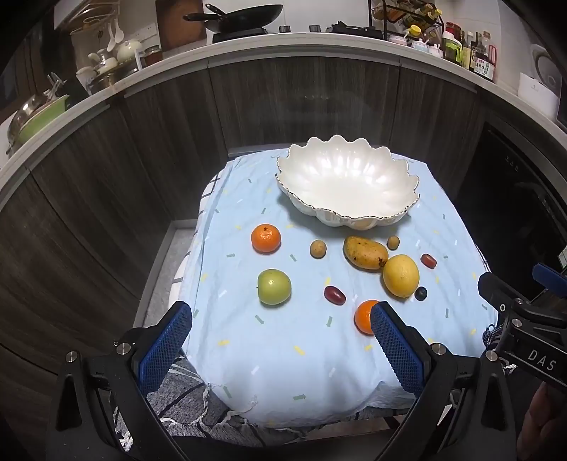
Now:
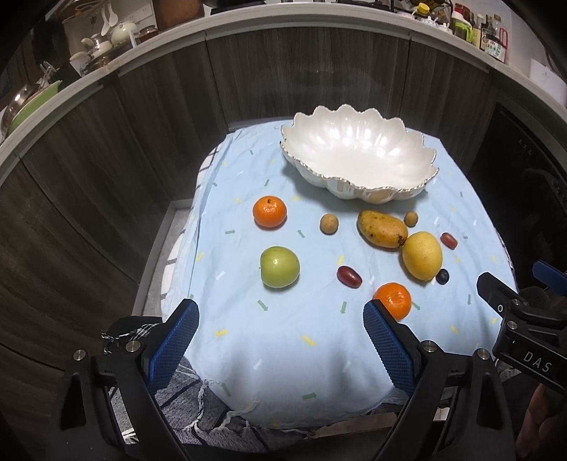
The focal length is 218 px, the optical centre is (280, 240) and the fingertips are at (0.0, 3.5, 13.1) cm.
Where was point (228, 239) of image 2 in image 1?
[229, 262]
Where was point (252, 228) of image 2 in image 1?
[250, 252]
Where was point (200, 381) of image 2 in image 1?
[204, 384]
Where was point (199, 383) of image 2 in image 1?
[203, 385]
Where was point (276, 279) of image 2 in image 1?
[271, 297]
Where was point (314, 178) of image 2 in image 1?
[305, 208]
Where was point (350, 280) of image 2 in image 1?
[335, 298]
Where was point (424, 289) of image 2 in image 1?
[402, 305]
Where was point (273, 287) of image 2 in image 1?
[269, 303]
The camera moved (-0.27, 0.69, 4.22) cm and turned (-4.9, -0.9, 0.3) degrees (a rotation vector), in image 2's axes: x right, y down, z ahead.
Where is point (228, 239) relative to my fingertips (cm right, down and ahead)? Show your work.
In image 1: (229, 262)
Lens distortion: small
With the camera's turn undone = (229, 262) rotated by (4.9, 0.9, -0.3) degrees = (233, 243)
Disparity in x = 233 - 228 = 5 px, too small to triangulate
Depth: about 30.3 cm
Right of the camera: about -7.5 cm
Down from the camera: about -0.2 cm
From the fingertips = (right, down, depth) - fingertips = (-7.5, -0.2, 30.3) - (0.0, 3.5, 13.1) = (-7.5, -3.7, 17.2) cm
If I closed now, would that point be between the fingertips? no
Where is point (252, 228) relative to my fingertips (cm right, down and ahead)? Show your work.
In image 1: (250, 252)
Lens distortion: small
With the camera's turn undone = (250, 252) rotated by (4.9, 0.9, -0.3) degrees = (254, 233)
Disparity in y = 233 - 228 = 5 px, too small to triangulate
Depth: about 31.2 cm
Right of the camera = (x - centre x) * depth / focal length = (252 - 280) * 31.2 / 218 = -4.0 cm
Down from the camera = (y - centre y) * depth / focal length = (228 - 240) * 31.2 / 218 = -1.7 cm
From the fingertips = (right, down, depth) - fingertips = (-4.0, -1.7, 31.2) - (0.0, 3.5, 13.1) = (-4.0, -5.2, 18.1) cm
If I closed now, would that point be between the fingertips? no
